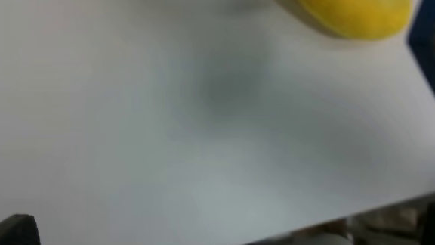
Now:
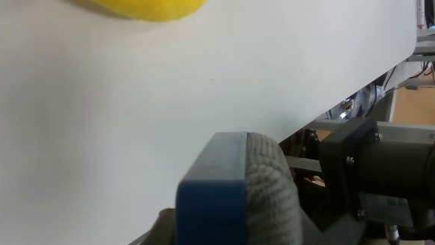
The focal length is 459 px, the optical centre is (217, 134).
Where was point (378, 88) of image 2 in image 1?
out of view
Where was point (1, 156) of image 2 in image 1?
[222, 119]
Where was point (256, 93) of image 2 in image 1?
[434, 135]
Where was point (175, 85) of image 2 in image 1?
[361, 104]
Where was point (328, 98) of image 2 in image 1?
out of view
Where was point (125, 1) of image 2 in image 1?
[340, 13]
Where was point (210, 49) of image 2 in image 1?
[396, 82]
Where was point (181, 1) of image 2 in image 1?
[384, 22]
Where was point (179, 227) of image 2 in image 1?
on the gripper
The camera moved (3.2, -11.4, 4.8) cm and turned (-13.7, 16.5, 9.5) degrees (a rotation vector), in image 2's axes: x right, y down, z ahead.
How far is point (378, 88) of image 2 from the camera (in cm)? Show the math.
Match in image 1: out of view, so can't triangulate
Estimated depth ≈ 101.4 cm
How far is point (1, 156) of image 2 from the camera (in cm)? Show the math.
Match in image 1: (222, 119)
Lens distortion: small
With the camera's turn undone = (222, 119) rotated by (13.7, -16.5, -9.5) degrees = (71, 14)
Disparity in y = 14 - 156 = -142 px
Pixels from centre = 14 - 134 = -120 px
Depth = (focal length * move down - pixels from centre * move ahead) / disparity = (459 * (-11.4) - (-120) * 4.8) / (-142) = (-5232.6 - (-576)) / (-142) = -4656.6 / (-142) = 32.8 cm
